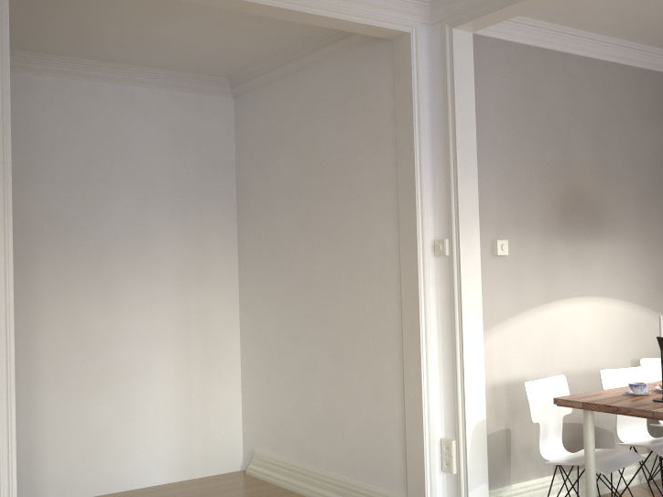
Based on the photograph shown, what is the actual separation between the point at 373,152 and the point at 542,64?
3.91ft

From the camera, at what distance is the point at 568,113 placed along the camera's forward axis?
16.1ft

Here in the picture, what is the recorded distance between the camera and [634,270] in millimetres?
5222

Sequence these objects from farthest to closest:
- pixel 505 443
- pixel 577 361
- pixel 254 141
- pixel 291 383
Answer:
pixel 254 141 → pixel 291 383 → pixel 577 361 → pixel 505 443

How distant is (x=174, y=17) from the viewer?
4426mm

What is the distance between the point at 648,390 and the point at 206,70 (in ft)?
11.3

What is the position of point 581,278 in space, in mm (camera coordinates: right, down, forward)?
(1517, 183, 4924)

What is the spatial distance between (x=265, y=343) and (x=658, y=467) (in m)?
2.68

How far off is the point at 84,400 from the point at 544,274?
2956mm

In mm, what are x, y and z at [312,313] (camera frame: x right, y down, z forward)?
(-116, 403, 5026)

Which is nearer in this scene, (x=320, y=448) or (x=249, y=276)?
(x=320, y=448)

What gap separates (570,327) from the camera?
15.9 ft

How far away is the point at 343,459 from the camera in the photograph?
476 cm

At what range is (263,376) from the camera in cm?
553

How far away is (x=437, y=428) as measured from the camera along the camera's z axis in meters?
4.21

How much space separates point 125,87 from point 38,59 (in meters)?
0.59

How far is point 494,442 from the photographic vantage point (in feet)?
14.6

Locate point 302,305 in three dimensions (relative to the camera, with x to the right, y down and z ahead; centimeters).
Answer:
(-18, 36, 512)

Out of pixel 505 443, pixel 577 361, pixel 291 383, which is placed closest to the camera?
pixel 505 443

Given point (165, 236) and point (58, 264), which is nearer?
point (58, 264)

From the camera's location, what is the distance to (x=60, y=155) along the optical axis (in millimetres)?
5142

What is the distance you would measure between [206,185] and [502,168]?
2164mm

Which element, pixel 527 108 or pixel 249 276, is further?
pixel 249 276
